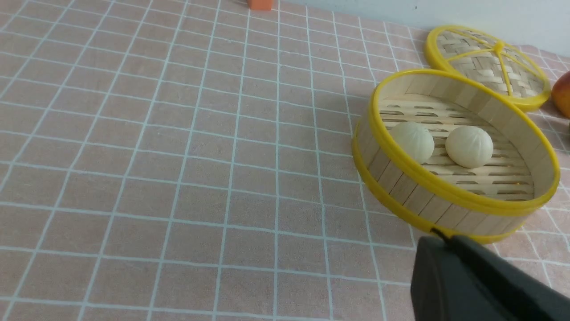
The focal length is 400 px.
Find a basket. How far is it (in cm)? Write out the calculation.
Pixel: (478, 202)
Edge pixels: (367, 110), (539, 207)
Apparent size = √((539 − 367)² + (207 − 110)²) = 197 px
True size ≈ 19.6 cm
Distance from the camera = focal length × true size / apparent size = 400 × 19.6 / 197 = 39.8 cm
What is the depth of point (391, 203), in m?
0.429
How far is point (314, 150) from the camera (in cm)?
48.0
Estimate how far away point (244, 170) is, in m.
0.432
